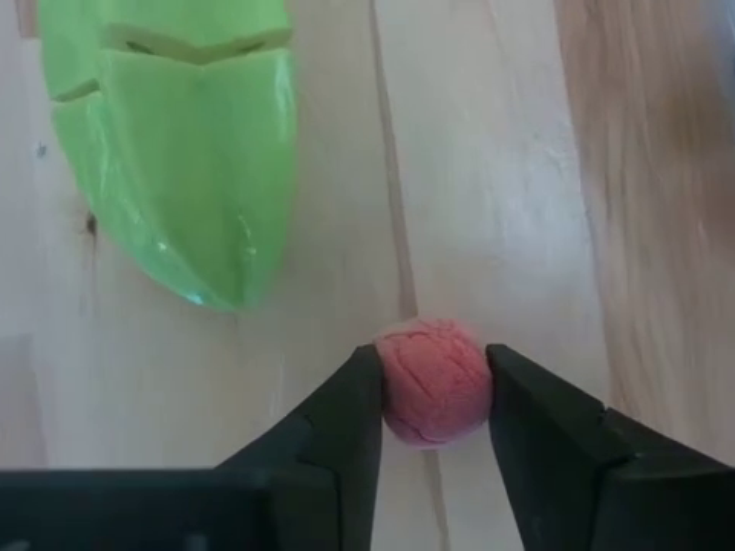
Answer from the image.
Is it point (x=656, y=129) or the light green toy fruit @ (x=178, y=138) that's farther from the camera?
Point (x=656, y=129)
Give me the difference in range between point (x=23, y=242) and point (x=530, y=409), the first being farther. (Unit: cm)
Approx. 5.0 centimetres
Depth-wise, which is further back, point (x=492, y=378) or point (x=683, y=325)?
Point (x=683, y=325)
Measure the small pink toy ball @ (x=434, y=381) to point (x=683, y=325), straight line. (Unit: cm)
Approx. 6.7 centimetres
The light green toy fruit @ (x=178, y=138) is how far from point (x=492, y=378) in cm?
Approx. 7.1 centimetres
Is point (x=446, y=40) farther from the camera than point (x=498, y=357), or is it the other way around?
Point (x=446, y=40)
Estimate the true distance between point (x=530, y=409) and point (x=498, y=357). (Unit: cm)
Approx. 2.1 centimetres
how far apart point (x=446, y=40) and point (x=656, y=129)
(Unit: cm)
Approx. 5.6 centimetres
